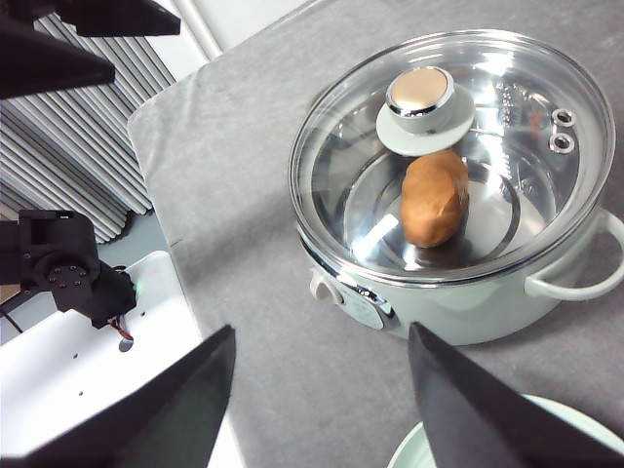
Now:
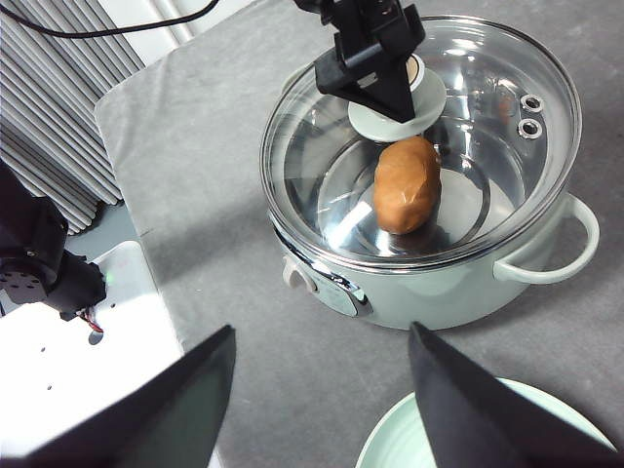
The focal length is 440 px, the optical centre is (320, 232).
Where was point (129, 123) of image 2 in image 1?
[161, 136]
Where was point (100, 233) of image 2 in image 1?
[130, 242]
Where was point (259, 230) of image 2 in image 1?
[286, 241]
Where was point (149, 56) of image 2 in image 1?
[181, 72]
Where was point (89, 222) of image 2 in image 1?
[119, 231]
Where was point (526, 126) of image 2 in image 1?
[557, 140]
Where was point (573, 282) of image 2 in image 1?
[607, 299]
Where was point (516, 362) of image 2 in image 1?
[547, 380]
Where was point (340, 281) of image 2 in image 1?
[367, 294]
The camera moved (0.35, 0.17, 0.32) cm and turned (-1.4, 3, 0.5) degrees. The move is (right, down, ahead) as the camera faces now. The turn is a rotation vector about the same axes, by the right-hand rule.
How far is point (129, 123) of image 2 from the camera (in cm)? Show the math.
In image 1: (161, 136)
Lens distortion: small
Corrected for the turn = (161, 136) rotated by (1.4, -3, -0.5) degrees = (133, 124)
Shift in x = 133 - 129 = 4 px, too small to triangulate
Depth: about 67.8 cm
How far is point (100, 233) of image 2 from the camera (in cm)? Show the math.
In image 1: (130, 242)
Lens distortion: small
Corrected for the turn = (130, 242) rotated by (1.4, -3, -0.5) degrees = (102, 233)
Shift in x = 102 - 100 = 2 px, too small to triangulate
Depth: about 168.6 cm
